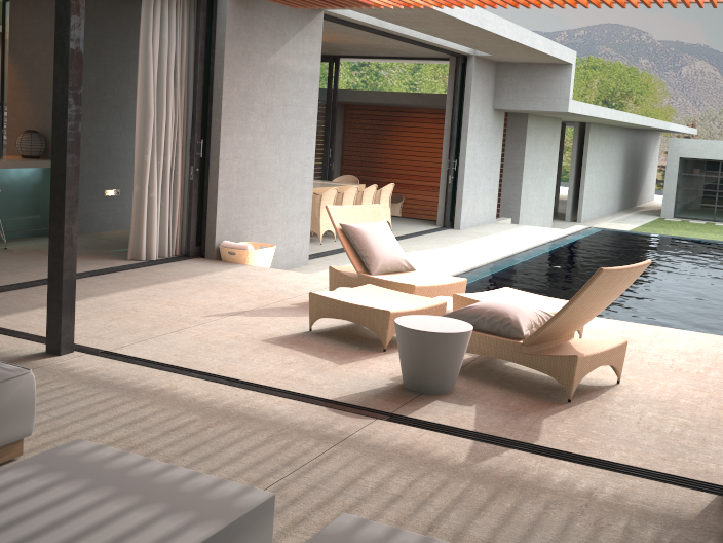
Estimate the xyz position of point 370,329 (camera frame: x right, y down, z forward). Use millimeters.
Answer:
(59, 407, 6436)

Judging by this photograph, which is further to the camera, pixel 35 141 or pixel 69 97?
pixel 35 141

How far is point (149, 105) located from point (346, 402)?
198 inches

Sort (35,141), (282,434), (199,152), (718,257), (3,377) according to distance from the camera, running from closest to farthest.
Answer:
(3,377)
(282,434)
(199,152)
(35,141)
(718,257)

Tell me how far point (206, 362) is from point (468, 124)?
476 inches

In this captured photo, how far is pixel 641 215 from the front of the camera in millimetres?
32360

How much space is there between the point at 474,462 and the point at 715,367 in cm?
304

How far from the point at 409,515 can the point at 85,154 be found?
8.33 metres

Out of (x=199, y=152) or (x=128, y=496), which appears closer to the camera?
(x=128, y=496)

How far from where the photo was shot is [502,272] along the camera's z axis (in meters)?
12.5

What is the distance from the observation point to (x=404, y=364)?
216 inches

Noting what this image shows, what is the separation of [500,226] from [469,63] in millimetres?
3460

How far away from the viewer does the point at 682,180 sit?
3191 cm

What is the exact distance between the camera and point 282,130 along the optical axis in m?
10.8

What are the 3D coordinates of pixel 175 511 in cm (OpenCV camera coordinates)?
(-61, 78, 297)

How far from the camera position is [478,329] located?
19.5 feet

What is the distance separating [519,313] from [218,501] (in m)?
3.22

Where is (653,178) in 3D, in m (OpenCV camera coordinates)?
(12.88, -4.13, 40.62)

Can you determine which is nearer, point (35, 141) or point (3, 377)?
point (3, 377)

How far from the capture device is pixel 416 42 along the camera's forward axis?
14703 millimetres

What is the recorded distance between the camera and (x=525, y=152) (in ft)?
68.3

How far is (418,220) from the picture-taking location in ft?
60.0

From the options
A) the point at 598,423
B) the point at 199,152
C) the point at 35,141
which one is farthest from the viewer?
the point at 35,141
